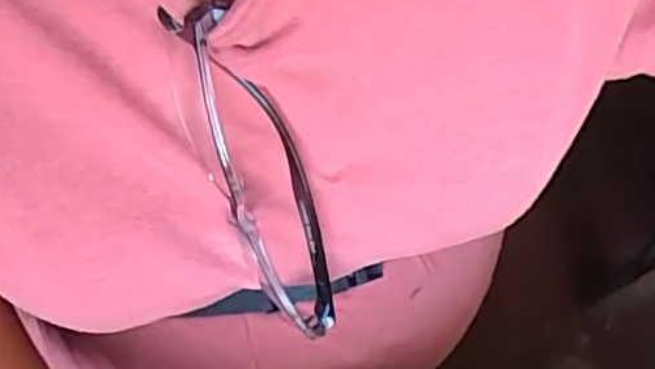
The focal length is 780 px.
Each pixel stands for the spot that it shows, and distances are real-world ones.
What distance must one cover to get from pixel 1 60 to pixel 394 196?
0.136 m

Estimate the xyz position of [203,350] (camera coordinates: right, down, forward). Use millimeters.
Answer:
(-59, 79, 364)

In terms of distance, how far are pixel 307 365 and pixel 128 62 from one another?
197 millimetres

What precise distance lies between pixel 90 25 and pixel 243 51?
46 millimetres

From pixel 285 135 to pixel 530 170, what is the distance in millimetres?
92

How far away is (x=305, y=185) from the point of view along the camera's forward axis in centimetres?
26.5

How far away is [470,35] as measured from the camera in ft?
0.803

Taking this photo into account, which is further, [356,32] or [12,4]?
[356,32]

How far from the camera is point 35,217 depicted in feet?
0.802

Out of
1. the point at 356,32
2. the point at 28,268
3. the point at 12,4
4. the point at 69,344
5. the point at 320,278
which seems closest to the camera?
the point at 12,4

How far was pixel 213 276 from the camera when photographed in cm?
28.3

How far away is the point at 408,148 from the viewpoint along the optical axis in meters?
0.266

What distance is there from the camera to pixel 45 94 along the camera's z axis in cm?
23.5

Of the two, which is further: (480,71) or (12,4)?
(480,71)

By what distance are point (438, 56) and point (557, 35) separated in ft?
0.123

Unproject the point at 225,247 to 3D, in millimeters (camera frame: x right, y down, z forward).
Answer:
(-38, 23, 282)

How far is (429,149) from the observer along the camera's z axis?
0.268 metres

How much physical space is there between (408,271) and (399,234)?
8.5 centimetres

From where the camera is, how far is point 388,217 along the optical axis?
0.282 meters

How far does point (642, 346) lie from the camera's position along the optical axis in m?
1.528

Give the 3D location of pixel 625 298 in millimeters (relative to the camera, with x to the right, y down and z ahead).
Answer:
(518, 200, 1372)

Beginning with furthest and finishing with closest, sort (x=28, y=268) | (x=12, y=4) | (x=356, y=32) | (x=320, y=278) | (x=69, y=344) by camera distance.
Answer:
(x=69, y=344), (x=320, y=278), (x=28, y=268), (x=356, y=32), (x=12, y=4)
